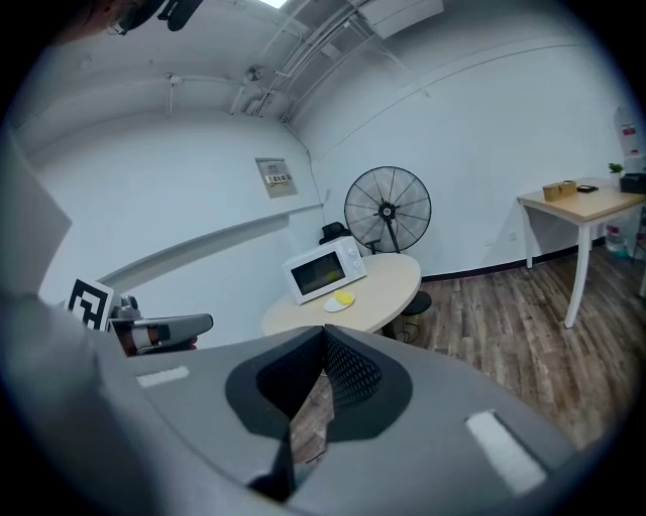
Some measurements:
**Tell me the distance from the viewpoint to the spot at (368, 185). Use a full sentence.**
From the viewpoint of this photo, the spot at (368, 185) is 1.27 m away.

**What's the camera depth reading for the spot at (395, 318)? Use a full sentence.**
The camera's distance to the spot at (395, 318) comes out to 1.41 m.

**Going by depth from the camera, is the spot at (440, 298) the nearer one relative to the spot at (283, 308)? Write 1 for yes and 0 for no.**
0

